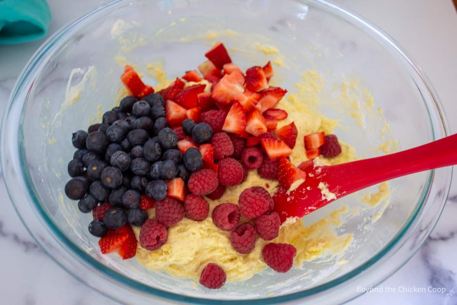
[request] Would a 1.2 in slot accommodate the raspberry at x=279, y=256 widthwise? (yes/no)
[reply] Yes
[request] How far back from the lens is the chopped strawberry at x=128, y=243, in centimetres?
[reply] Approx. 27.9 cm
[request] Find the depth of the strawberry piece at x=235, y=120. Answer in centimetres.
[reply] Approx. 30.1 cm
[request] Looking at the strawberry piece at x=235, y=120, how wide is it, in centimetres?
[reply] Approx. 1.4 cm
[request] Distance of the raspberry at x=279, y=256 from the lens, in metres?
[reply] Approx. 0.275 m
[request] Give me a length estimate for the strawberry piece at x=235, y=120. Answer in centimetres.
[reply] Approx. 2.3 cm
